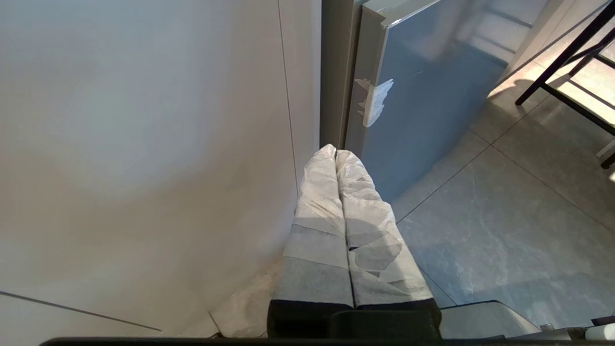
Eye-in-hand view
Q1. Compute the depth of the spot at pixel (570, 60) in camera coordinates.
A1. 122.6cm.

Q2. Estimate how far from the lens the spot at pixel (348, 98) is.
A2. 53.5cm.

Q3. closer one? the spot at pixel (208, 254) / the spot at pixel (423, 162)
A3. The spot at pixel (208, 254).

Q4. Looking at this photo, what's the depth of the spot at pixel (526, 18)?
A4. 71.2cm.

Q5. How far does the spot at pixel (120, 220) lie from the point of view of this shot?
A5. 41.5cm.

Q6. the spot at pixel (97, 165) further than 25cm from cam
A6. Yes.

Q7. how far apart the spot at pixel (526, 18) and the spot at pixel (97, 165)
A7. 89.7cm.

